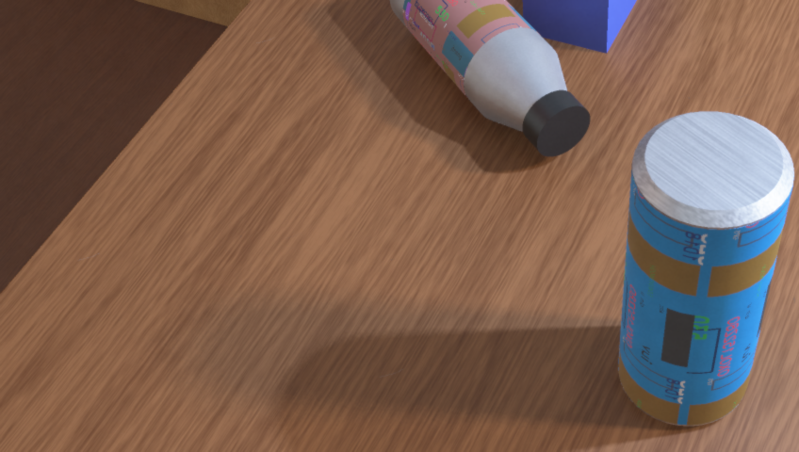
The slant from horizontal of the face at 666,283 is 90°.
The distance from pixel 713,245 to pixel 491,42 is 21.6 cm.
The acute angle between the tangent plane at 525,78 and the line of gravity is 63°.
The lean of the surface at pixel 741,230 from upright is 2°.
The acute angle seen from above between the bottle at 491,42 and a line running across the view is 62°.
